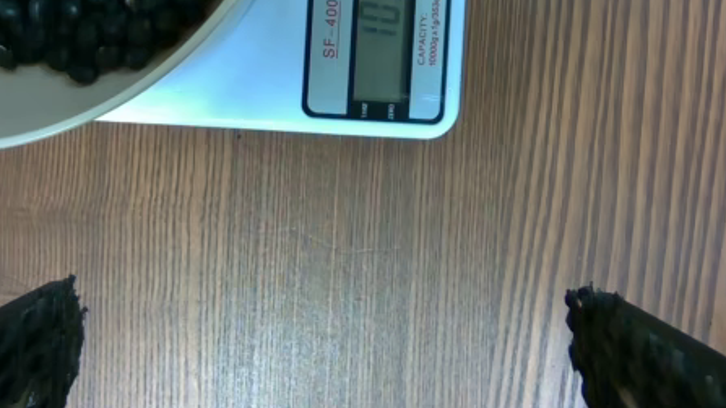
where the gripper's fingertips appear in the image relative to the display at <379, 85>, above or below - Below.
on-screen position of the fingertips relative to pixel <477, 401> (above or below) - Above.
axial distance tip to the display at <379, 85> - 12 centimeters.
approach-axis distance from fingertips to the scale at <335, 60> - 12 centimeters.
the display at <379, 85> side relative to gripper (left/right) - Right.
